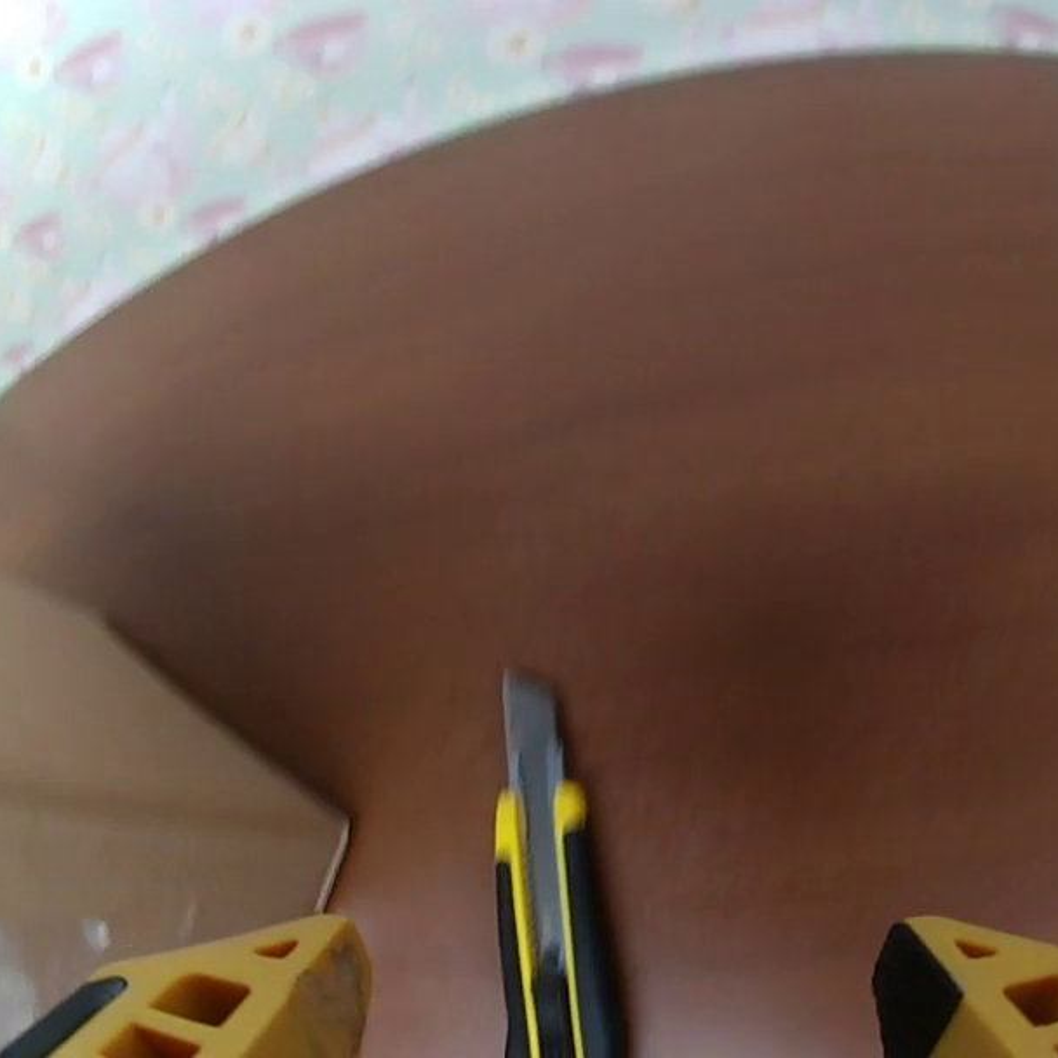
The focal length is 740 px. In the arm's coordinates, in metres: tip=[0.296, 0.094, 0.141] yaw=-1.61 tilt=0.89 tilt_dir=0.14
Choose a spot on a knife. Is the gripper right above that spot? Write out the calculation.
Knife: at (549, 888)
Going straight down, the gripper lands at: (735, 901)
Offset right in the image ≈ -0.057 m
Offset up in the image ≈ 0.005 m
Image right, in the arm's axes = (cos(yaw), sin(yaw)) = (cos(-1.61), sin(-1.61)) = (-0.039, -0.999)
Image up, in the arm's axes = (-sin(yaw), cos(yaw)) = (0.999, -0.039)
Move = offset right × image right + offset up × image up = -0.057 × (-0.039, -0.999) + 0.005 × (0.999, -0.039) = (0.007, 0.057) m
New position = tip + move = (0.296, 0.094) + (0.007, 0.057) = (0.303, 0.151) m
Distance to move = √(0.007² + 0.057²) = 0.057 m
Lined up (within 0.02 m)? 0.057 ≥ 0.02, so no
